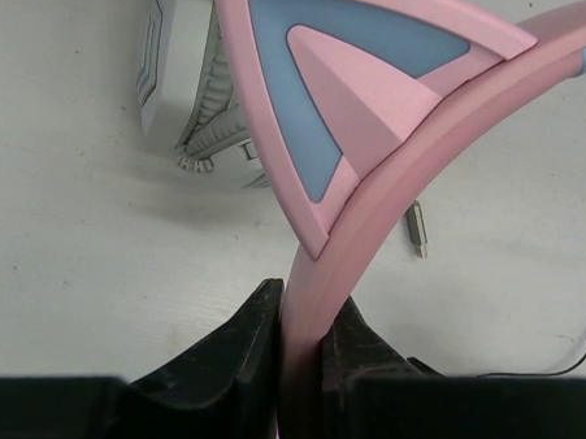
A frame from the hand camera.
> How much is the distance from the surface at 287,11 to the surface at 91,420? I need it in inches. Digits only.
2.6
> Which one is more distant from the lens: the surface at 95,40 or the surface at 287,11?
surface at 95,40
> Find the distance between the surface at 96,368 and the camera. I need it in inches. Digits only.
15.0
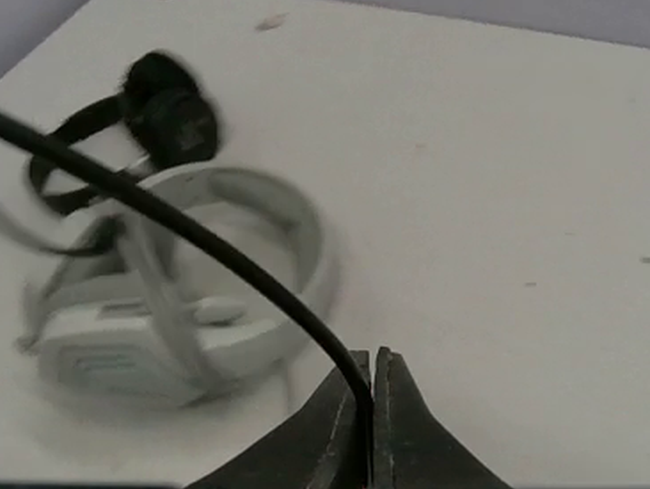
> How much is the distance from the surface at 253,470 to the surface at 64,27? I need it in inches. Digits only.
34.2
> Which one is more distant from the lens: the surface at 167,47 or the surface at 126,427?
surface at 167,47
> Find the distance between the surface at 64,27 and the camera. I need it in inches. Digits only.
33.7
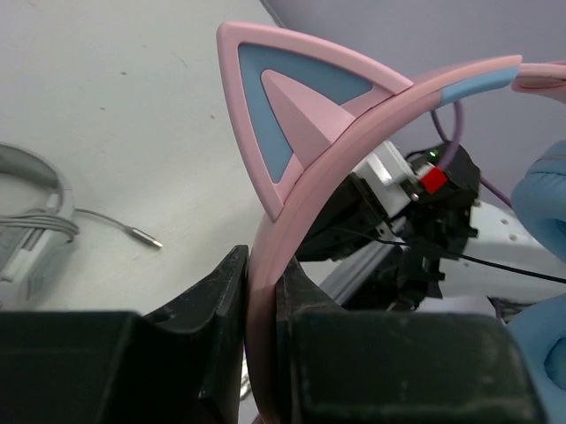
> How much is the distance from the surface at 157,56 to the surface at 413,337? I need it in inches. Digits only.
26.8
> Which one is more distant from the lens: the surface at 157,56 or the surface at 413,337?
surface at 157,56
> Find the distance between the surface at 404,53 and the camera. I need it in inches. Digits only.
27.5
